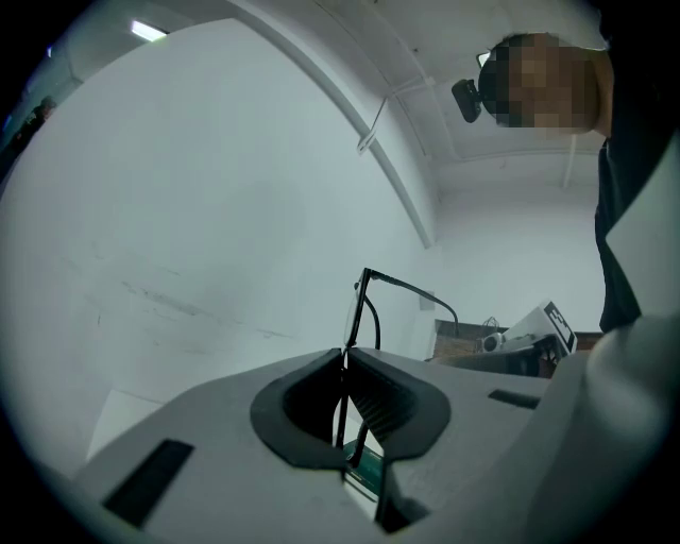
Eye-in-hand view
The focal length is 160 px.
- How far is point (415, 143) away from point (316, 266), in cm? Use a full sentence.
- The 3D distance between point (415, 143) and point (316, 266) comes to 171.2 centimeters.
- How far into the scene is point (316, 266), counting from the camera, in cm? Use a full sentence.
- Along the camera's viewing axis, point (316, 266) is 57.7 centimeters out.
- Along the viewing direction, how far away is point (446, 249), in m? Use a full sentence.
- The distance from the camera to point (446, 249) is 1.555 meters.
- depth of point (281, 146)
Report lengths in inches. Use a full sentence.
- The range from the camera to point (281, 146) is 17.3 inches.
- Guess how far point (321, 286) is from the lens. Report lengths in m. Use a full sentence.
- Point (321, 286) has a depth from the camera of 0.598 meters.
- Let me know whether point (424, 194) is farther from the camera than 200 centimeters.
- No
